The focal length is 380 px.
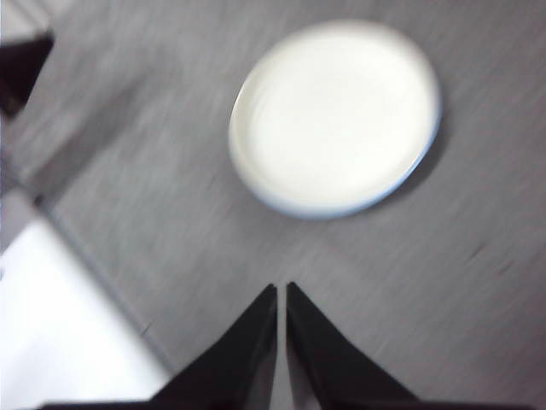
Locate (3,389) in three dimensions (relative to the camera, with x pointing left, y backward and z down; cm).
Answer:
(28.5, -39.4, 19.3)

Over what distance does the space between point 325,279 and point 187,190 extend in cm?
19.2

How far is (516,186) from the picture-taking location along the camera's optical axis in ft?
1.10

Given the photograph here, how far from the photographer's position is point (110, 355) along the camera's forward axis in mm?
378

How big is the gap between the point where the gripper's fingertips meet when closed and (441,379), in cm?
23.7

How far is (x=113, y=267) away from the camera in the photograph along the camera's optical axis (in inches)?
16.70

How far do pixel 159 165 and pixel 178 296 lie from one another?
167 mm

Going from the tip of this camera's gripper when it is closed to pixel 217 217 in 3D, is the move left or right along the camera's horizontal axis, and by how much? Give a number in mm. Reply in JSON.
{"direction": "left", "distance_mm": 69}

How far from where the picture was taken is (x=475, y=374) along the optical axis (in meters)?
0.29

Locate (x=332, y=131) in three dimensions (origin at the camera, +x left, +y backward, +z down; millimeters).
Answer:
(-56, -407, -76)

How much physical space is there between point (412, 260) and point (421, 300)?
34mm

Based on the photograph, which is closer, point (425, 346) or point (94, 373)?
point (425, 346)

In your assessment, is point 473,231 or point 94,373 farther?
point 94,373

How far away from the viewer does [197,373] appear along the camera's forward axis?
7.4 cm

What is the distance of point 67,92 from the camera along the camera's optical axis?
57.4 cm

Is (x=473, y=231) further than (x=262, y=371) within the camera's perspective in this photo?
Yes

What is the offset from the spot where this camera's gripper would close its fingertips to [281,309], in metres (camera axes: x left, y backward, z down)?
(0.000, -0.230, 0.068)

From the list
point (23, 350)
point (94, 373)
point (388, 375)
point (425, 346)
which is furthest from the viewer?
point (23, 350)

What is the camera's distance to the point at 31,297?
0.43m

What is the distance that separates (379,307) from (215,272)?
162 mm

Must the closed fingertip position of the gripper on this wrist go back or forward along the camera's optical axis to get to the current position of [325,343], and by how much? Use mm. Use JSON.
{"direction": "back", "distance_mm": 39}

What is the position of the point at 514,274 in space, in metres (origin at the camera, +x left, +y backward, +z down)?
(-0.188, -0.309, 0.057)

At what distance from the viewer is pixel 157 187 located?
454 mm

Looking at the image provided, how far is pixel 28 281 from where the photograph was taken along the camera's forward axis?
1.462ft

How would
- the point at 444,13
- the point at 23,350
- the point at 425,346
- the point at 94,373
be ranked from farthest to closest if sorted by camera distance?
the point at 444,13
the point at 23,350
the point at 94,373
the point at 425,346

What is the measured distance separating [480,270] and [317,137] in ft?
0.65

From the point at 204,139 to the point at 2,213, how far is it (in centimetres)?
28.8
